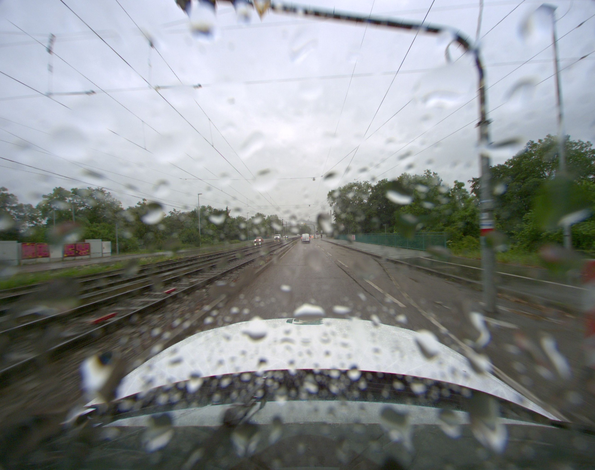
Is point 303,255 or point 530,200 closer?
point 303,255

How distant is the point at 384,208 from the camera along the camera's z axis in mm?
62275

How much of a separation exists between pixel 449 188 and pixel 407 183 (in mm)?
35665

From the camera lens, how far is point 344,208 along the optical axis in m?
62.5

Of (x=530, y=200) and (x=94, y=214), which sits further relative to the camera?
(x=94, y=214)

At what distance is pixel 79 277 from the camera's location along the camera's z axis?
28.7 ft

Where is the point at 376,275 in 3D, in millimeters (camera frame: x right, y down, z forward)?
(2780, 1541, 8238)

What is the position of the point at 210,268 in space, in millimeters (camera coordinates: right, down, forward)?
(-4533, 1716, 11078)

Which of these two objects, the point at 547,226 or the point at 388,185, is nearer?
the point at 547,226

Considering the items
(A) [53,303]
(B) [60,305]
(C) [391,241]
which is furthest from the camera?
(C) [391,241]

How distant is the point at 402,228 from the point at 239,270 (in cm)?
1624

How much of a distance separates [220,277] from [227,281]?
36.6 inches

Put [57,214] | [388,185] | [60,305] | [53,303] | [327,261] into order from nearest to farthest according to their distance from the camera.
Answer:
1. [60,305]
2. [53,303]
3. [327,261]
4. [57,214]
5. [388,185]

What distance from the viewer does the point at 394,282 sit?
6974mm

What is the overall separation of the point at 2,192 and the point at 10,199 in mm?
1419

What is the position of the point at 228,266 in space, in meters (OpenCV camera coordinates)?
(-3.90, 1.73, 11.88)

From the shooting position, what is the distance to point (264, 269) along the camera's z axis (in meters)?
9.83

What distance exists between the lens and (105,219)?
4610 cm

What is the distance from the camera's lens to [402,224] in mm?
20305

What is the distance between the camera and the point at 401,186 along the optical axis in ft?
196

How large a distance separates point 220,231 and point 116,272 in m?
37.4

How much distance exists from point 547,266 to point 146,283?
14.0m

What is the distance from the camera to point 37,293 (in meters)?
6.59
